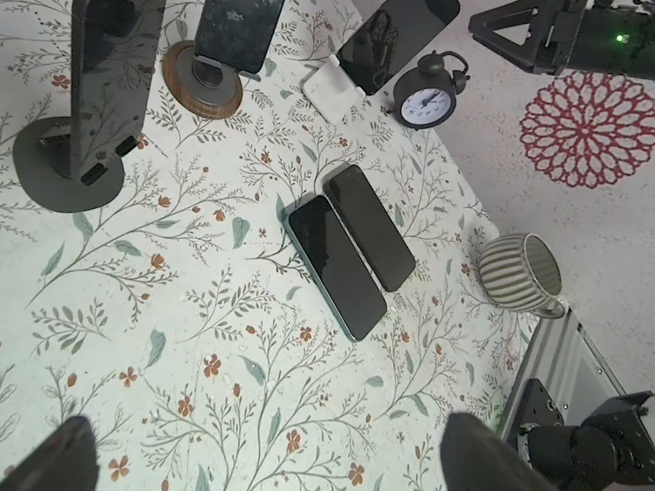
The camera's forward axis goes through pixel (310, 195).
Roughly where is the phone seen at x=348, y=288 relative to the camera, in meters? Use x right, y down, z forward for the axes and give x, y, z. (0.078, 0.094, 0.463)
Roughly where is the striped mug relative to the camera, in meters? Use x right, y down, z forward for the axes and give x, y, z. (0.326, 0.098, 0.564)
